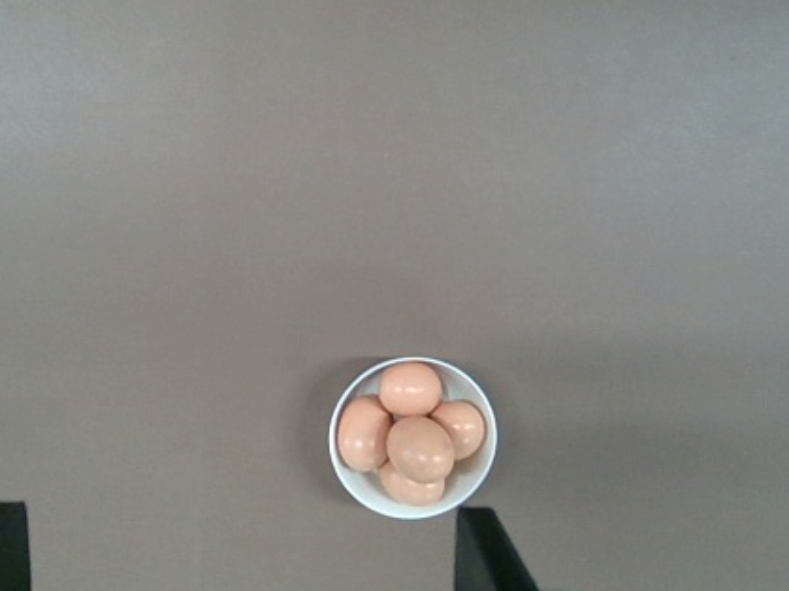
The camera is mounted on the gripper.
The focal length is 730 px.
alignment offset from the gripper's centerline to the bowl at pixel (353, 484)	right 5.4 cm, down 14.4 cm
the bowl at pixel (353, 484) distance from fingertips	37.6 cm
